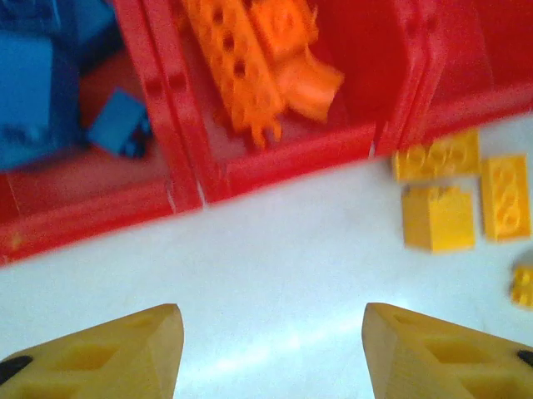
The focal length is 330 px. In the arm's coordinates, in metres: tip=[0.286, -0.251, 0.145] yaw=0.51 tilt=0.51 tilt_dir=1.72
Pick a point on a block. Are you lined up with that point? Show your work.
Block: pixel (437, 214)
Where the gripper would land: (235, 255)
Error right in the image ~ 0.126 m
Error up in the image ~ 0.027 m
Image right, in the arm's axes = (cos(yaw), sin(yaw)) = (cos(0.51), sin(0.51)) = (0.873, 0.488)
Image up, in the arm's axes = (-sin(yaw), cos(yaw)) = (-0.488, 0.873)
Move = error right * image right + error up * image up = 0.126 * (0.873, 0.488) + 0.027 * (-0.488, 0.873) = (0.097, 0.085) m
Goal = tip + move = (0.286, -0.251) + (0.097, 0.085) = (0.383, -0.166) m
Distance to move = sqrt(0.097**2 + 0.085**2) = 0.129 m
Lined up (within 0.02 m)? 0.129 >= 0.02, so no
